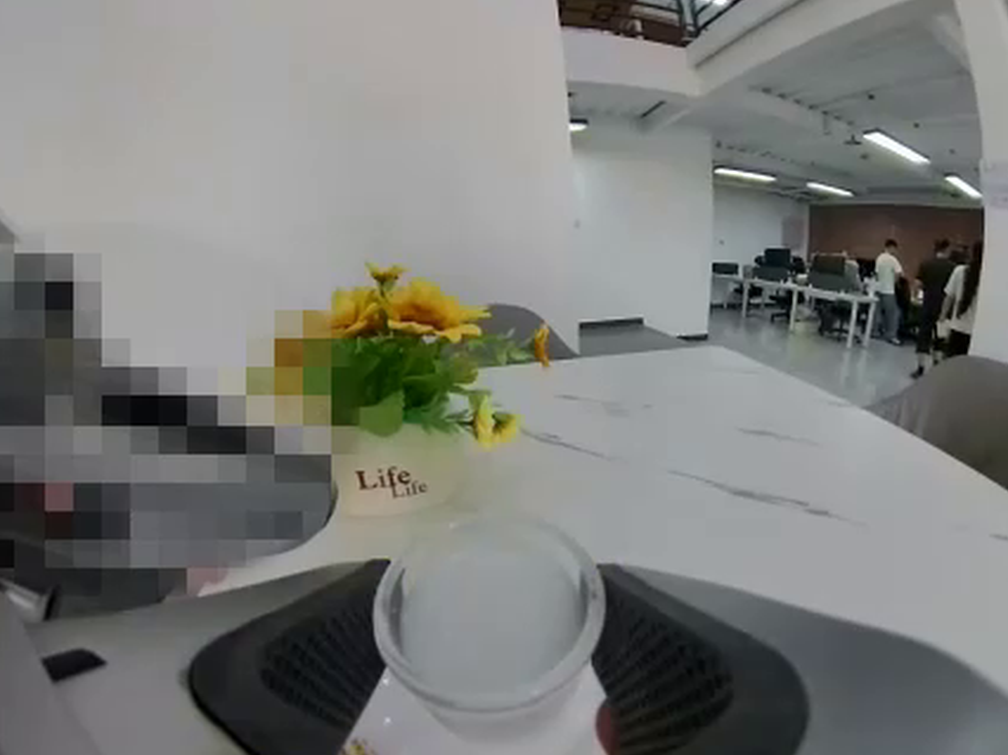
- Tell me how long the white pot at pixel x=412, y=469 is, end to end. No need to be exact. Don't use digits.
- four inches
